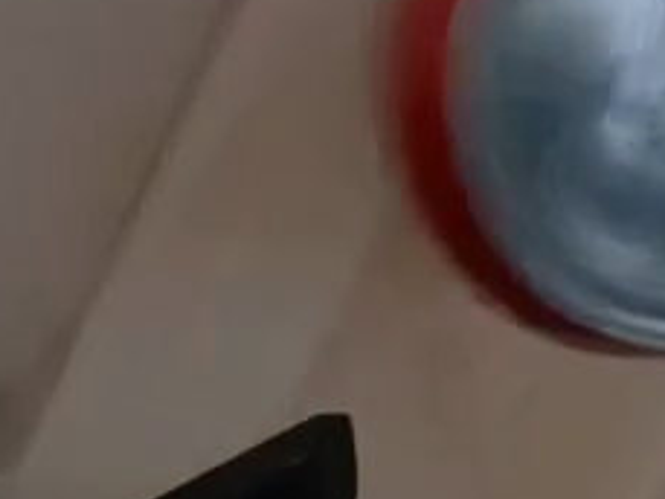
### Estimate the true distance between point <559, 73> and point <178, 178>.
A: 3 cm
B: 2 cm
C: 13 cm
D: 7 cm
C

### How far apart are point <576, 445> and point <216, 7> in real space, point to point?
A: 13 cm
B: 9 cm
A

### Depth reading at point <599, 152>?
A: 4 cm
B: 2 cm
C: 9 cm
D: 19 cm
C

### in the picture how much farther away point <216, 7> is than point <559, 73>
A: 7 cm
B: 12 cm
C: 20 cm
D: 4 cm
B

